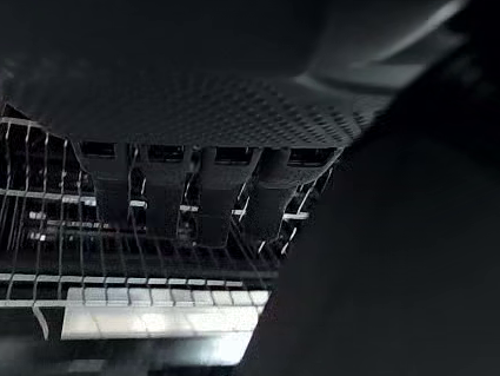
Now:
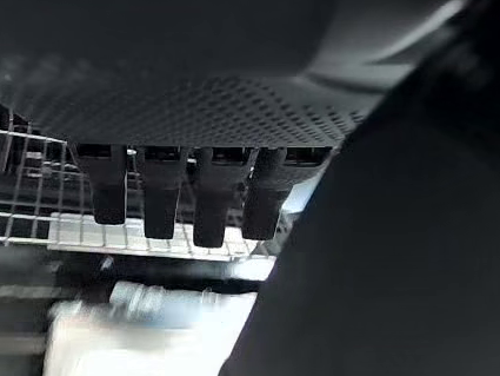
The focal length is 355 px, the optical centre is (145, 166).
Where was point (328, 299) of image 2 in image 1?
on the gripper
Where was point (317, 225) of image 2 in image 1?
on the gripper
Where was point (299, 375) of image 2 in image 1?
on the gripper
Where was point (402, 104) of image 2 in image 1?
on the gripper
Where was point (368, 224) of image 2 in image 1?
on the gripper
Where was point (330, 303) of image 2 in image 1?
on the gripper
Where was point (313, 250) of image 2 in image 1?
on the gripper
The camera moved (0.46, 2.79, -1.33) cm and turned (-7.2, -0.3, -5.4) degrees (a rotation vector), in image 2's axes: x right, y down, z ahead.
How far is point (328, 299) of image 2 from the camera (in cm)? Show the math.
In image 1: it moves with the camera, so can't triangulate
Depth by eye ≈ 6.7 cm
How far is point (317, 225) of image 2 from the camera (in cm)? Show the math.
In image 1: it moves with the camera, so can't triangulate
Depth by eye ≈ 7.5 cm
